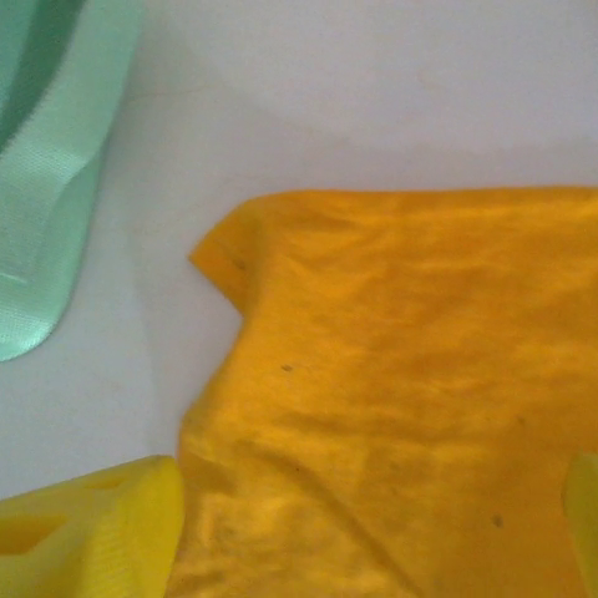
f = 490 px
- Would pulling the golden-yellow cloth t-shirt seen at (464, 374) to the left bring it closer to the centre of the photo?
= yes
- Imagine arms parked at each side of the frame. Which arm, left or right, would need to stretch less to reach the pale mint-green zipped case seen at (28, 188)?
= left
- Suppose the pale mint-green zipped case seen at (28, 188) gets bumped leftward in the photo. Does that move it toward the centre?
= no
